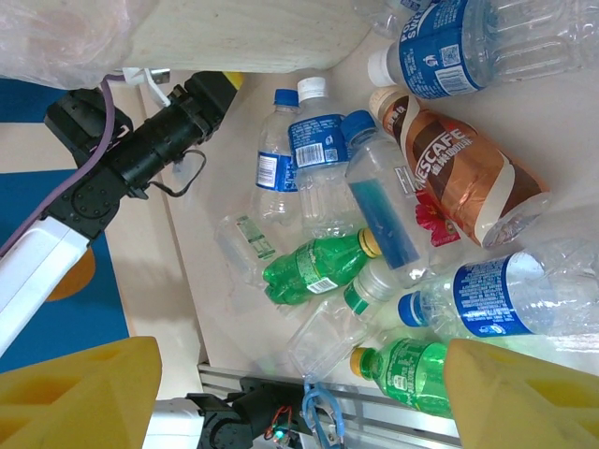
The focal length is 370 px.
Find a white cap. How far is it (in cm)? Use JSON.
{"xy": [311, 88], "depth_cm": 36.5}
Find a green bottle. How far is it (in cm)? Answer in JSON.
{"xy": [406, 369], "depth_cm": 31.3}
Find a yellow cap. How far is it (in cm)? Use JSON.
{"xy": [367, 238], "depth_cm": 36.0}
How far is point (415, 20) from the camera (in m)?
0.254
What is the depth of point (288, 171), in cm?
42.0
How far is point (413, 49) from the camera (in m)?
0.253
